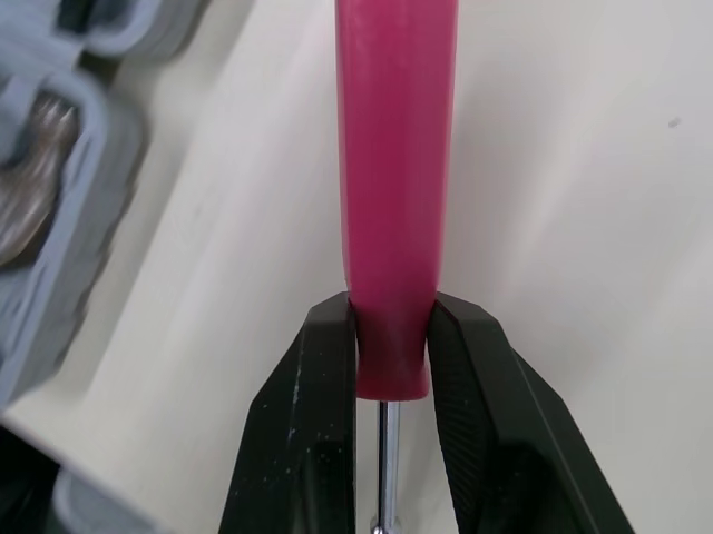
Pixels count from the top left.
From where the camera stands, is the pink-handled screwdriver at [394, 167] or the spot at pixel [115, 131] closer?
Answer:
pink-handled screwdriver at [394, 167]
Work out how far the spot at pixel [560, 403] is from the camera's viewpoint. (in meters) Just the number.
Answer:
0.065
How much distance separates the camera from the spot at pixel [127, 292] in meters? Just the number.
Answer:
0.152
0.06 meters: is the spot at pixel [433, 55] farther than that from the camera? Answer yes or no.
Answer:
Yes.
